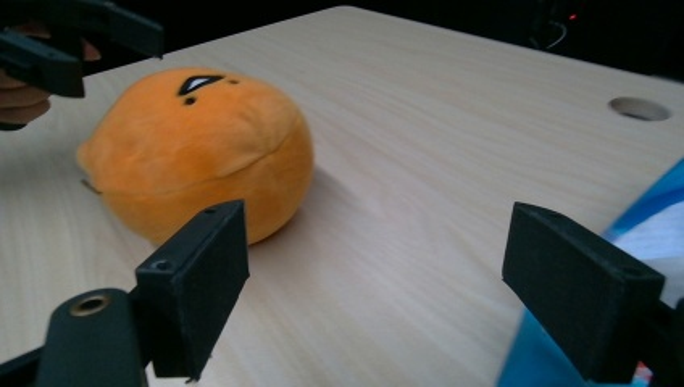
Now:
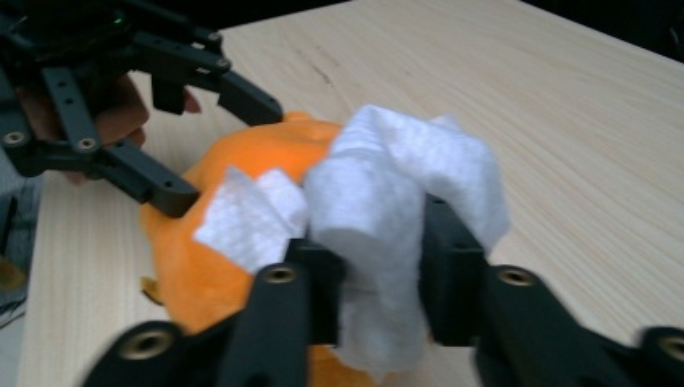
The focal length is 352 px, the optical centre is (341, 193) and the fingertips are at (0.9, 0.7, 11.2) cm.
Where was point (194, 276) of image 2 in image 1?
[120, 153]
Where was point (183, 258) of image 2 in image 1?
[109, 148]
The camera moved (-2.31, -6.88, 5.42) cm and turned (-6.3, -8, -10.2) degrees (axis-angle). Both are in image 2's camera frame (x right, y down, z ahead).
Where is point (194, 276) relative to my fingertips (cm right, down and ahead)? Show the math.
Same point in image 1: (120, 153)
Lens distortion: small
Without the rotation = (120, 153) rotated by (6.3, 8, 10.2) degrees = (192, 85)
Disparity in y = 85 − 276 = -191 px
Pixels from centre = 85 − 193 = -108 px
Depth = (focal length × move down − pixels from centre × move ahead) / disparity = (352 × (-6.88) − (-108) × 5.42) / (-191) = (-2421.76 − (-585.36)) / (-191) = -1836.4 / (-191) = 9.6 cm
Right of the camera = (x − centre x) × depth / focal length = (194 − 341) × 9.6 / 352 = -4.0 cm
Down from the camera = (y − centre y) × depth / focal length = (276 − 193) × 9.6 / 352 = 2.3 cm
Offset = (right, down, depth) − fingertips = (-4.0, 2.3, 9.6) − (0.9, 0.7, 11.2) = (-4.9, 1.6, -1.6) cm
Would closing now pinch that exact spot? maybe
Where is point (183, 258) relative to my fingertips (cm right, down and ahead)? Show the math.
Same point in image 1: (109, 148)
Lens distortion: small
Without the rotation = (109, 148) rotated by (6.3, 8, 10.2) degrees = (183, 79)
Disparity in y = 79 − 258 = -179 px
Pixels from centre = 79 − 193 = -114 px
Depth = (focal length × move down − pixels from centre × move ahead) / disparity = (352 × (-6.88) − (-114) × 5.42) / (-179) = (-2421.76 − (-617.88)) / (-179) = -1803.88 / (-179) = 10.1 cm
Right of the camera = (x − centre x) × depth / focal length = (183 − 341) × 10.1 / 352 = -4.5 cm
Down from the camera = (y − centre y) × depth / focal length = (258 − 193) × 10.1 / 352 = 1.9 cm
Offset = (right, down, depth) − fingertips = (-4.5, 1.9, 10.1) − (0.9, 0.7, 11.2) = (-5.4, 1.2, -1.1) cm
Would closing now pinch that exact spot? no
